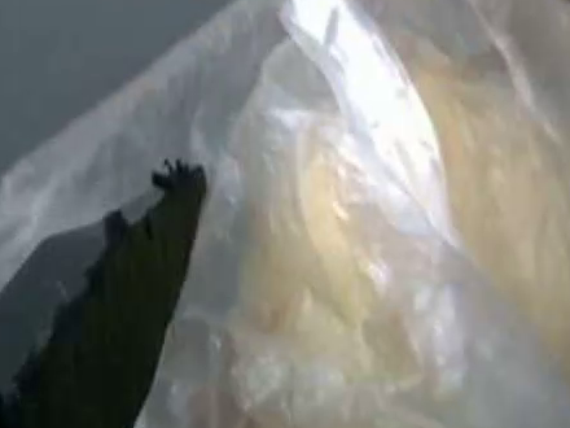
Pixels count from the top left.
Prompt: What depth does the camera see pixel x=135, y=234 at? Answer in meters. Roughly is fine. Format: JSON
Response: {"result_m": 0.11}

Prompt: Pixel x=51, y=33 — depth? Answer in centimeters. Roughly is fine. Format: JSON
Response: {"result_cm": 32}

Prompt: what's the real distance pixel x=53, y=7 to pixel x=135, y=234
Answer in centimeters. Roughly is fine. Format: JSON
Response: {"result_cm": 26}

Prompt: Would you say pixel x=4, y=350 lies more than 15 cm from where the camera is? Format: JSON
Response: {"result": false}

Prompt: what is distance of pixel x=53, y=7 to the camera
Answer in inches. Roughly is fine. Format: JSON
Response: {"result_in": 13}

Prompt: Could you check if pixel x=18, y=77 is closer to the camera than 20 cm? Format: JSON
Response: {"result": false}

